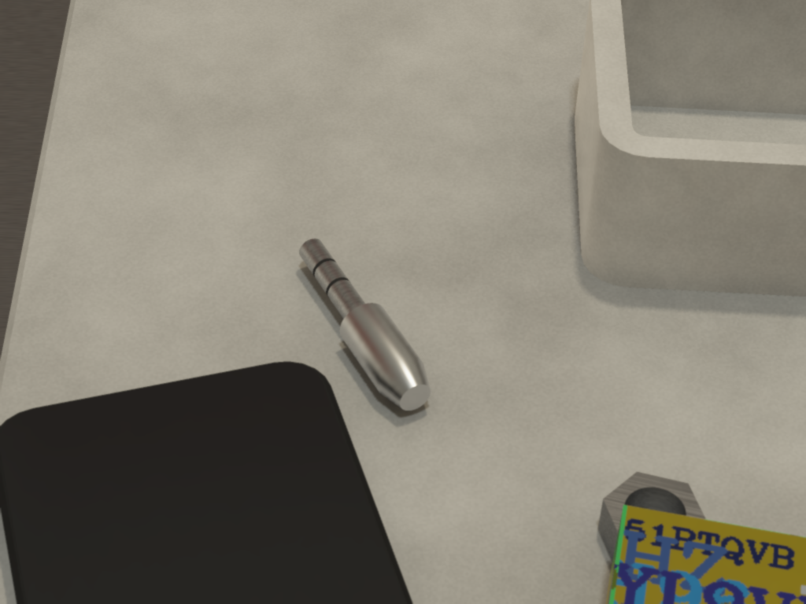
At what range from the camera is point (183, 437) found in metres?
0.369

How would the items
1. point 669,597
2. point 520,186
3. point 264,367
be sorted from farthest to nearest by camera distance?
point 520,186, point 264,367, point 669,597

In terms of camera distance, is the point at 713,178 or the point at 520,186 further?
the point at 520,186

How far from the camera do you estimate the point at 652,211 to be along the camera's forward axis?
404 millimetres

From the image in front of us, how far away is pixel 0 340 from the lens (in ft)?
5.457

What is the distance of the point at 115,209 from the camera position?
0.436 m

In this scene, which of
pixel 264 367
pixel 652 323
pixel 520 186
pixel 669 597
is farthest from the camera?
pixel 520 186

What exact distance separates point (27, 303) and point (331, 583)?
4.60 inches

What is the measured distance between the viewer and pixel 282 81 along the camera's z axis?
479 mm

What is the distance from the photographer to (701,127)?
0.465 m

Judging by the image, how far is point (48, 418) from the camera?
1.219 feet

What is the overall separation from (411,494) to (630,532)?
0.058 metres

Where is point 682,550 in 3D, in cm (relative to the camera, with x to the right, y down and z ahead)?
(5.4, 4.8, 32.9)

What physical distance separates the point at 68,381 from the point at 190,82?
0.389 ft

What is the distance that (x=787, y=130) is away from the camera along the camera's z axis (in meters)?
0.465

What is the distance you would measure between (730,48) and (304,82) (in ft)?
0.387

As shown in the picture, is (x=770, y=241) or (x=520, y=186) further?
(x=520, y=186)

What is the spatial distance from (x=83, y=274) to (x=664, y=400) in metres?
0.144

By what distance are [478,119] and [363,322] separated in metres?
0.099

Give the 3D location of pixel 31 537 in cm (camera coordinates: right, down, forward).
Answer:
(-7.6, 4.8, 34.8)

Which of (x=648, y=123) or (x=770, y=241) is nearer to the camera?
(x=770, y=241)

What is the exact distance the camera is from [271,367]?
1.264 ft

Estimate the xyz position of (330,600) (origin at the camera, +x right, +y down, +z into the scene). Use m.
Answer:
(-0.015, 0.060, 0.339)
